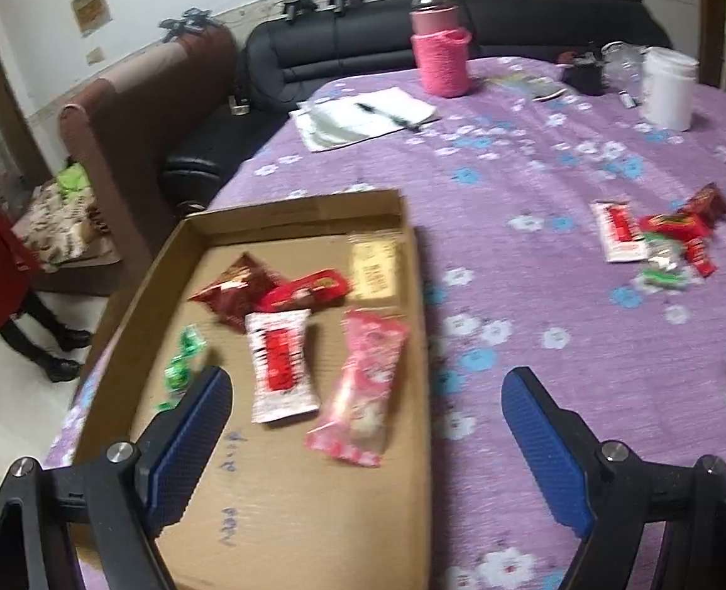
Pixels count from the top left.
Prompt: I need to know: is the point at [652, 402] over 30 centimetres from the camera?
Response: no

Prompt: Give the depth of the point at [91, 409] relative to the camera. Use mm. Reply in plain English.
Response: The point at [91, 409] sits 200 millimetres from the camera.

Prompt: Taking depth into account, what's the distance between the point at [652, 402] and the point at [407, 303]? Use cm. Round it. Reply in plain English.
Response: Taking depth into account, the point at [652, 402] and the point at [407, 303] are 18 centimetres apart.

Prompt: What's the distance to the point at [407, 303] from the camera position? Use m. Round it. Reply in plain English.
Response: The z-distance from the camera to the point at [407, 303] is 0.26 metres.

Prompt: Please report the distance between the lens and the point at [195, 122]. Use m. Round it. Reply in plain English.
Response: The z-distance from the camera to the point at [195, 122] is 1.37 metres.

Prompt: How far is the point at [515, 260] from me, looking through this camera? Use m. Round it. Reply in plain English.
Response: In camera coordinates, the point at [515, 260] has a depth of 0.28 metres.

